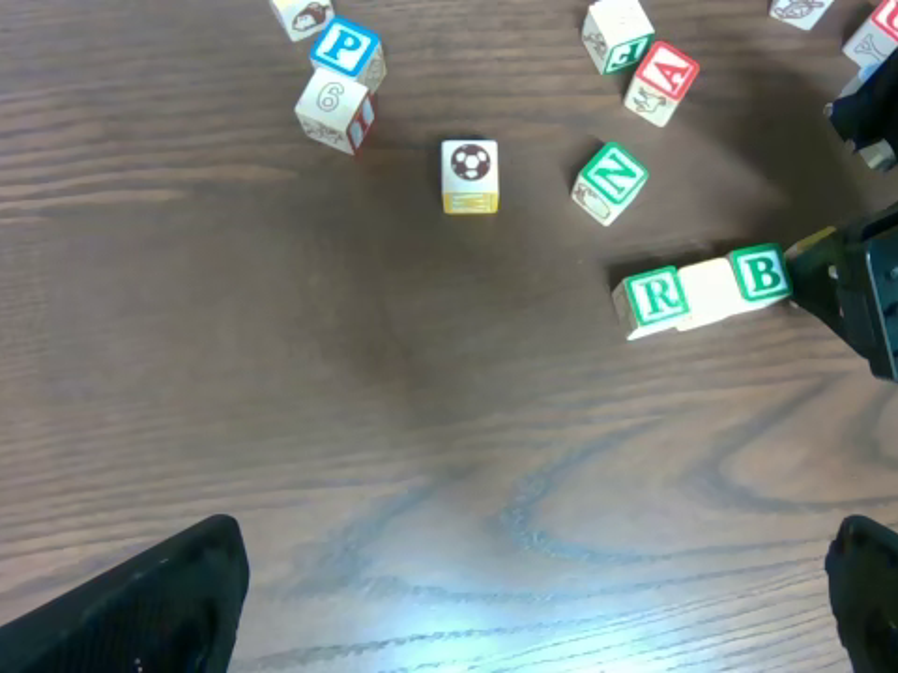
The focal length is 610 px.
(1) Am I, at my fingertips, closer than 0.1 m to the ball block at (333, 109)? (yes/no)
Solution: no
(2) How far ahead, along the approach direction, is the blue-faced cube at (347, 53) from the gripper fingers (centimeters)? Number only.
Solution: 29.3
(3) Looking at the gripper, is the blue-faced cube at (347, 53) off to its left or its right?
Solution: left
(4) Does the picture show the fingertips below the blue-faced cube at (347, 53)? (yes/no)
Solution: yes
